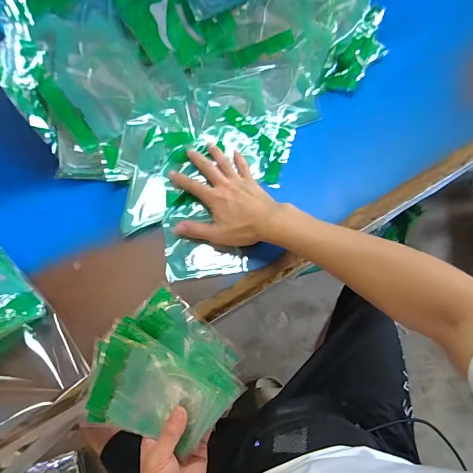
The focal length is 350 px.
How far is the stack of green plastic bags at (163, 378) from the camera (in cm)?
40.2
